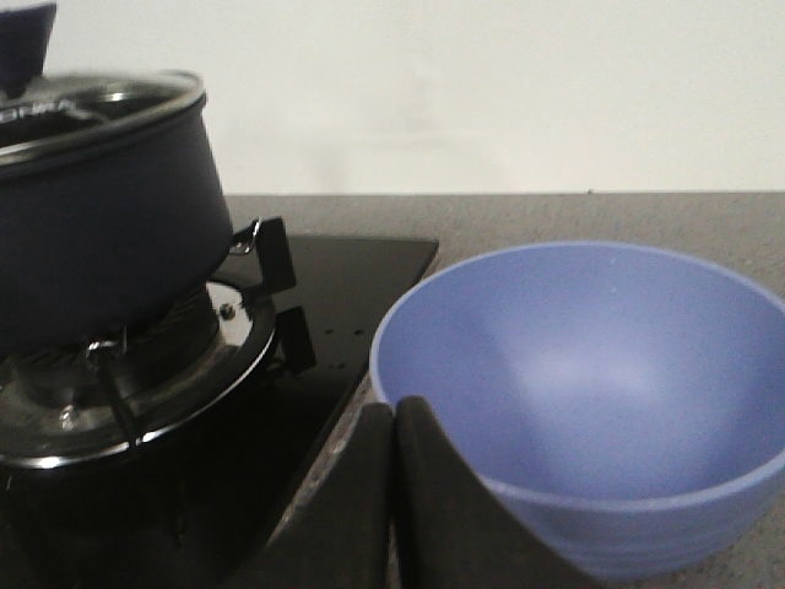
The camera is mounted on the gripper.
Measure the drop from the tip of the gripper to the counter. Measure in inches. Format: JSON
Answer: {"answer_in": 4.1}
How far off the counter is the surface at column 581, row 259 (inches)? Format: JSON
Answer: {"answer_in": 2.4}
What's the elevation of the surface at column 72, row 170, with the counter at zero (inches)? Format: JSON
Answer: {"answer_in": 5.1}
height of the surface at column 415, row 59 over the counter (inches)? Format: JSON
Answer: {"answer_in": 4.6}
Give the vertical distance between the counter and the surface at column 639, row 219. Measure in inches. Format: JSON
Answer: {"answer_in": 0.0}
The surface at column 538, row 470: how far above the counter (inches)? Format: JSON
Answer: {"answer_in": 0.0}
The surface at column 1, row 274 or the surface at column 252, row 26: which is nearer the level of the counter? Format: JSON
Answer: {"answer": "surface at column 1, row 274"}
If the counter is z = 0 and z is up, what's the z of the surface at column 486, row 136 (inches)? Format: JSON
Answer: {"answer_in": 2.0}
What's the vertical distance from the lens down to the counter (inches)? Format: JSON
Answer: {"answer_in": 7.3}
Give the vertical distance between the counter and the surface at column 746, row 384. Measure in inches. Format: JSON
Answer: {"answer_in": 1.6}
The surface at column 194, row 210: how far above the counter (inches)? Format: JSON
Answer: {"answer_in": 3.6}
